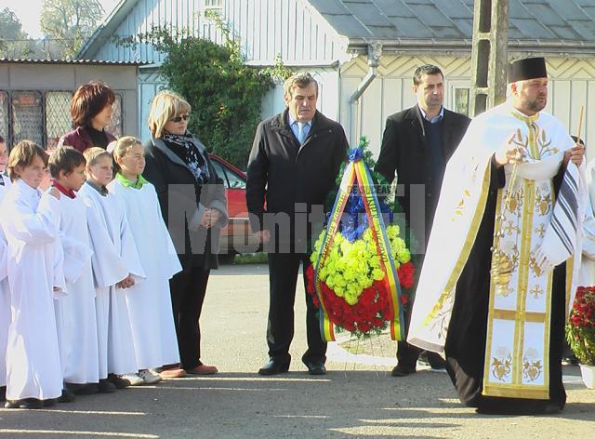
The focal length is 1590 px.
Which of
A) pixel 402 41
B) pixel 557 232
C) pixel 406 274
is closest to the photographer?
pixel 557 232

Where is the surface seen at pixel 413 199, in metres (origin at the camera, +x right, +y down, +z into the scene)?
(0.87, -0.15, 11.98)

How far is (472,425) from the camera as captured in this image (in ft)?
31.2

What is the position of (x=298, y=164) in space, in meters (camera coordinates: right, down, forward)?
(0.01, -0.42, 12.00)

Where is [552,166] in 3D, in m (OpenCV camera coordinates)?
(1.61, -0.34, 10.02)

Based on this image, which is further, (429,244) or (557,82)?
(557,82)

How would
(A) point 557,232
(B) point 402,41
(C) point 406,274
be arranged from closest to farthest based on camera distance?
(A) point 557,232
(C) point 406,274
(B) point 402,41

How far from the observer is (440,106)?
1205 centimetres

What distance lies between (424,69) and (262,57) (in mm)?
18230

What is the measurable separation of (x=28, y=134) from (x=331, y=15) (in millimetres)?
6622

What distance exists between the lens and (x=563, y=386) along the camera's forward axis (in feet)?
35.6

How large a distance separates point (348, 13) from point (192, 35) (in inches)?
231

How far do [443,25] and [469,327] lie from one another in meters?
18.5

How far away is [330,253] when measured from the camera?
11660mm

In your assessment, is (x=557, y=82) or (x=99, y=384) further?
(x=557, y=82)

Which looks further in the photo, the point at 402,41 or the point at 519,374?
the point at 402,41

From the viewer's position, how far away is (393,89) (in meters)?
27.9

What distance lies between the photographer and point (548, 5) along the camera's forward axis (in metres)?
30.7

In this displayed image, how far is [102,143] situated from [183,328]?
5.02 feet

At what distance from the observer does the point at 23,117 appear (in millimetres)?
29686

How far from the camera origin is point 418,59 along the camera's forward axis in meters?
27.9

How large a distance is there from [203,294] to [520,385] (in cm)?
310

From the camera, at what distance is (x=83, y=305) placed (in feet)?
35.4
